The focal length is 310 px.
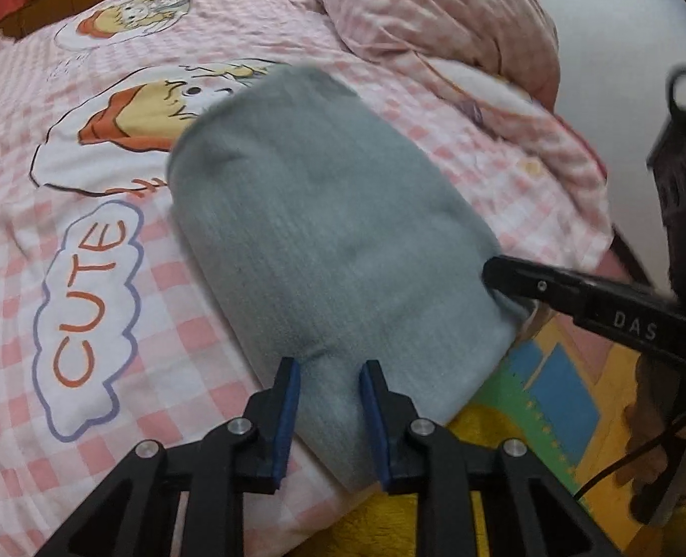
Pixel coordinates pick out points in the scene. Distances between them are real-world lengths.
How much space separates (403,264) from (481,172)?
0.199 metres

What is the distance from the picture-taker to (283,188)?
0.458ft

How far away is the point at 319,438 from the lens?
4.30 inches

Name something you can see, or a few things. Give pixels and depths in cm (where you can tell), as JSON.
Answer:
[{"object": "bunched pink quilt", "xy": [441, 13]}, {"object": "yellow fuzzy cloth", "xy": [381, 539], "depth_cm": 12.9}, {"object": "grey pants", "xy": [325, 228], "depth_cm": 13.7}, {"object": "pink checked bedsheet", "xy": [0, 298]}]

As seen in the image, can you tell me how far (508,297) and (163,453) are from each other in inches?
6.99

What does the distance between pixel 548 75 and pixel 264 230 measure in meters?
0.607

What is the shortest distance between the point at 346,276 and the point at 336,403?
0.053m

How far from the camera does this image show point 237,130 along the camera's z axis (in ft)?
0.469

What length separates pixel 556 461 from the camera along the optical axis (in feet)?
1.872

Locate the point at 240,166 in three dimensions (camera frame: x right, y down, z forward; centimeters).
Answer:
(-5.0, -5.6, 13.9)

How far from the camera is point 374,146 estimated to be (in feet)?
0.566

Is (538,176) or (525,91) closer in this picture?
(538,176)

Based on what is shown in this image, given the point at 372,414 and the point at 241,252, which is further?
the point at 241,252

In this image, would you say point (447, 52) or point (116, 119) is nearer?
point (116, 119)

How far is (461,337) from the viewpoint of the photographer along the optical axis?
0.466 ft

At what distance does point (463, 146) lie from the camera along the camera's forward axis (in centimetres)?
28.4

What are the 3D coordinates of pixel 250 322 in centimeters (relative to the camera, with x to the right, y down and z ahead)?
(-3.9, 1.9, 12.6)

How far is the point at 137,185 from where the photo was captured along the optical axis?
0.546ft
